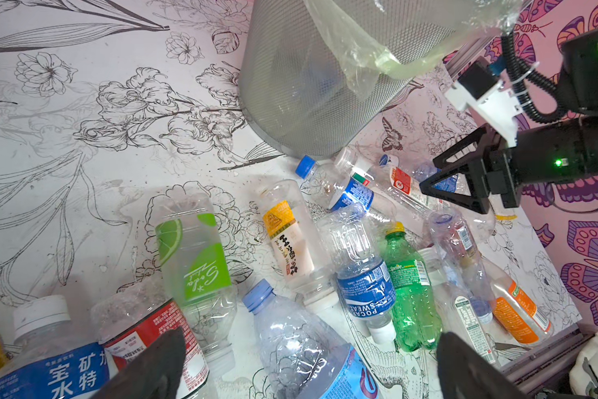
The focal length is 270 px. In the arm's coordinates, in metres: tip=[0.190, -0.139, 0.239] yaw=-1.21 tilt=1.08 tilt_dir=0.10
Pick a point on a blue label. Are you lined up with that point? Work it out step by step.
Blue label: at (367, 291)
Where the gripper would land, going straight down: (220, 362)
Offset right in the picture ≈ 0.153 m
Offset up in the picture ≈ 0.068 m
Picture right, in the arm's axes = (cos(yaw), sin(yaw)) = (cos(-1.21), sin(-1.21)) = (0.353, -0.936)
Picture up, in the arm's axes = (-sin(yaw), cos(yaw)) = (0.936, 0.353)
Move = offset right · picture right + offset up · picture up = 0.153 · (0.353, -0.936) + 0.068 · (0.936, 0.353) = (0.118, -0.119) m
Goal = tip + move = (0.190, -0.139) + (0.118, -0.119) = (0.308, -0.258) m
Length of the move = √(0.118² + (-0.119)²) = 0.168 m
Lined up (within 0.02 m)? 0.168 ≥ 0.02, so no
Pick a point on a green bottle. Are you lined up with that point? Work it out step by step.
Green bottle: at (415, 316)
Where the gripper would land, going straight down: (220, 362)
Offset right in the picture ≈ 0.226 m
Offset up in the picture ≈ 0.047 m
Picture right, in the arm's axes = (cos(yaw), sin(yaw)) = (cos(-1.21), sin(-1.21)) = (0.353, -0.936)
Picture up, in the arm's axes = (-sin(yaw), cos(yaw)) = (0.936, 0.353)
Move = offset right · picture right + offset up · picture up = 0.226 · (0.353, -0.936) + 0.047 · (0.936, 0.353) = (0.124, -0.195) m
Goal = tip + move = (0.190, -0.139) + (0.124, -0.195) = (0.314, -0.334) m
Length of the move = √(0.124² + (-0.195)²) = 0.231 m
Lined up (within 0.02 m)? 0.231 ≥ 0.02, so no
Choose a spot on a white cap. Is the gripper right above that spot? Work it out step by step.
White cap: at (45, 311)
Where the gripper would land, going straight down: (220, 362)
Offset right in the picture ≈ -0.133 m
Offset up in the picture ≈ 0.030 m
Picture right, in the arm's axes = (cos(yaw), sin(yaw)) = (cos(-1.21), sin(-1.21)) = (0.353, -0.936)
Picture up, in the arm's axes = (-sin(yaw), cos(yaw)) = (0.936, 0.353)
Move = offset right · picture right + offset up · picture up = -0.133 · (0.353, -0.936) + 0.030 · (0.936, 0.353) = (-0.019, 0.135) m
Goal = tip + move = (0.190, -0.139) + (-0.019, 0.135) = (0.171, -0.004) m
Length of the move = √((-0.019)² + 0.135²) = 0.136 m
Lined up (within 0.02 m)? 0.136 ≥ 0.02, so no
